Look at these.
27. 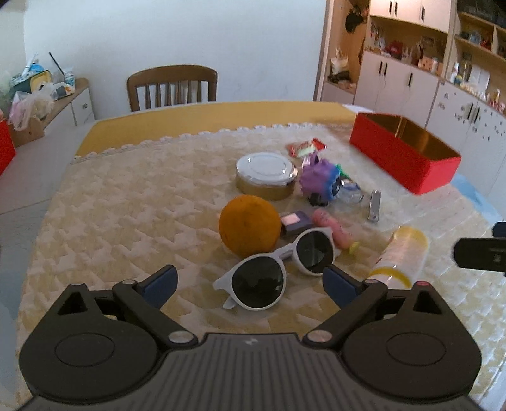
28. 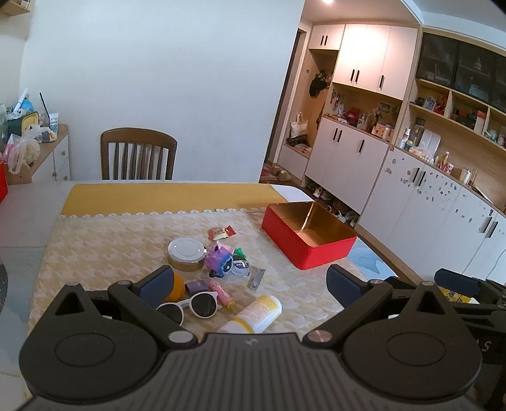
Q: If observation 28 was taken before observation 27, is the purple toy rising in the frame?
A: yes
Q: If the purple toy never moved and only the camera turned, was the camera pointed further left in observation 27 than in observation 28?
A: yes
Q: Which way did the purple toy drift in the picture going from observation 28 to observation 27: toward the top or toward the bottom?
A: toward the top
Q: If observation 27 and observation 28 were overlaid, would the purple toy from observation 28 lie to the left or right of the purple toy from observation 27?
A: left
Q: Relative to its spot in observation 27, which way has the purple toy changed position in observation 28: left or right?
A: left
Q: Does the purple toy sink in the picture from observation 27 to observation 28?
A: yes
